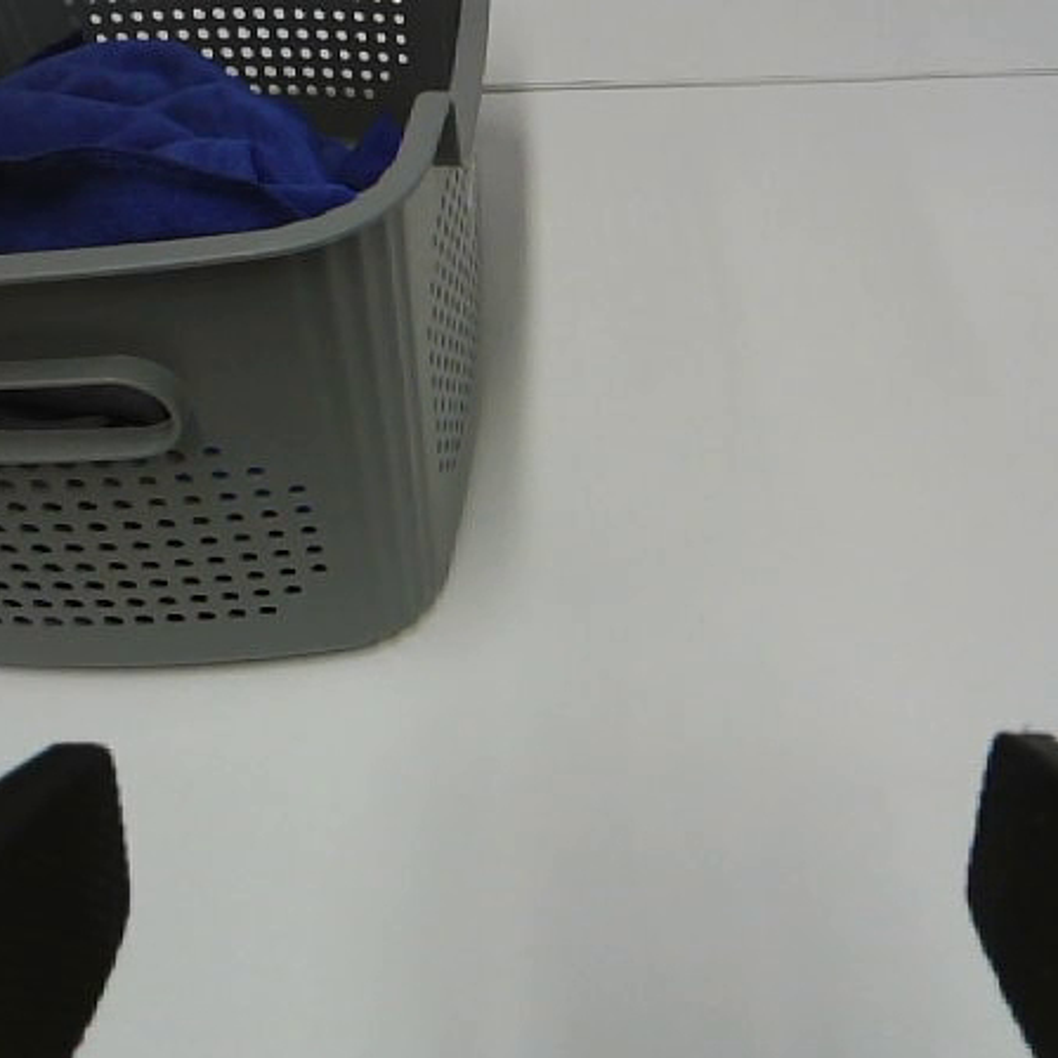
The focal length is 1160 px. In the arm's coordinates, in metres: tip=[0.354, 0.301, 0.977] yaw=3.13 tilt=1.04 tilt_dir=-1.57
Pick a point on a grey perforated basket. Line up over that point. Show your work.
Grey perforated basket: at (175, 511)
Where the gripper would land: below the image
Error right in the image: about -0.112 m
Error up in the image: about 0.171 m
Image right, in the arm's axes = (cos(yaw), sin(yaw)) = (cos(3.13), sin(3.13)) = (-1.000, 0.012)
Image up, in the arm's axes = (-sin(yaw), cos(yaw)) = (-0.012, -1.000)
Move = error right * image right + error up * image up = -0.112 * (-1.000, 0.012) + 0.171 * (-0.012, -1.000) = (0.110, -0.172) m
Target = tip + move = (0.354, 0.301) + (0.110, -0.172) = (0.464, 0.129) m
Length of the move = sqrt(0.110^2 + (-0.172)^2) = 0.204 m
Already lined up (within 0.02 m)? 0.204 >= 0.02, so no
